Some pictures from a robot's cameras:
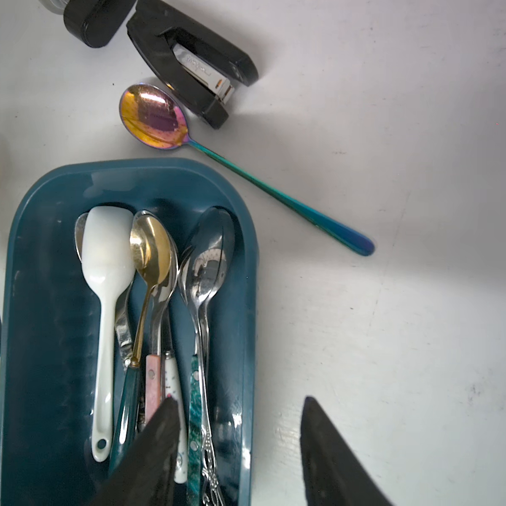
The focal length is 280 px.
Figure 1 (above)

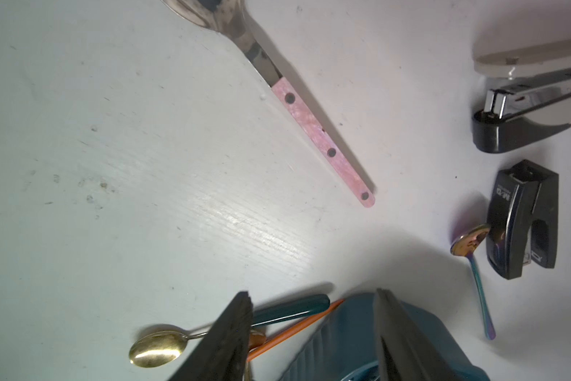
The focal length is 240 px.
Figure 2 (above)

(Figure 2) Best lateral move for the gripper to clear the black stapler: left.
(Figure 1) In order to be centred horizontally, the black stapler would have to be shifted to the right.
